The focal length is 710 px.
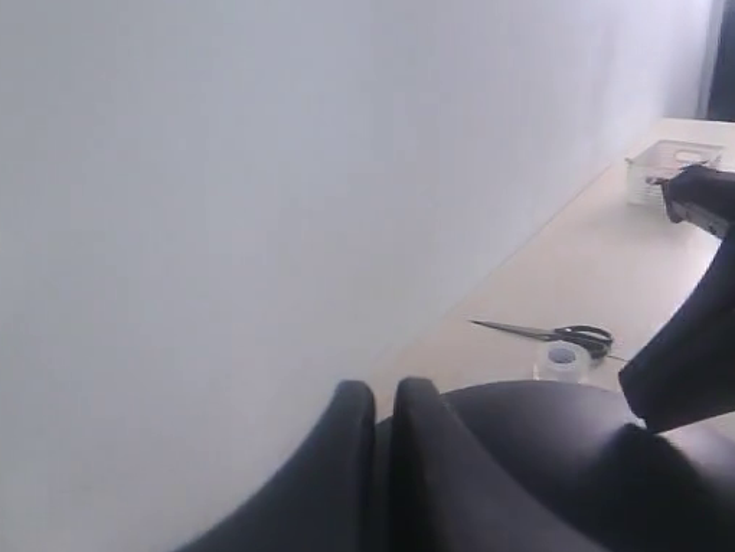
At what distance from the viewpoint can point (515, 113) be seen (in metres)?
1.13

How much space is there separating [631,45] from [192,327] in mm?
1243

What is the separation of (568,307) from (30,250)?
80.1 cm

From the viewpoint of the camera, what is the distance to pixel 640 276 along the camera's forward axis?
116.4cm

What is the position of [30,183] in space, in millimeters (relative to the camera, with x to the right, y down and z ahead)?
(-235, -65, 508)

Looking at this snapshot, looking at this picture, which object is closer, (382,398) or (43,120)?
(43,120)

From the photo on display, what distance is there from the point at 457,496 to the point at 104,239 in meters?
0.54

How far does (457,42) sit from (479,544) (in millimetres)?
926

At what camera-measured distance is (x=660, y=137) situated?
1.85 metres

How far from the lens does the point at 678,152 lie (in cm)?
152.2

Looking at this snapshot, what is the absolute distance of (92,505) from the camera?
24.56 inches

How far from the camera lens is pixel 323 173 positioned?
76.8 cm

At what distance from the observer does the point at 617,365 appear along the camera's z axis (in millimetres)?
947

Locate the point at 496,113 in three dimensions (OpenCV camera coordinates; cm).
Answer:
(19.6, -24.8, 107.1)

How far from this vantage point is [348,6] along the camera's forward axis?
0.73 metres

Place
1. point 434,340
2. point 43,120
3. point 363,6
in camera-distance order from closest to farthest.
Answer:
point 43,120
point 363,6
point 434,340

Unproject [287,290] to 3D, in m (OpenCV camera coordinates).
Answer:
(-0.086, 0.015, 0.767)

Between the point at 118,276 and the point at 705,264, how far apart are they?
0.97m

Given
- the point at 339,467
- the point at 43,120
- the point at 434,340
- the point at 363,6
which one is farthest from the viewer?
the point at 434,340

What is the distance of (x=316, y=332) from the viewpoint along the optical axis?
2.721 ft

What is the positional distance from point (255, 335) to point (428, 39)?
16.61 inches

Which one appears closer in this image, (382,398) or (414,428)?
(414,428)

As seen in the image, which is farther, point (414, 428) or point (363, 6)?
point (363, 6)
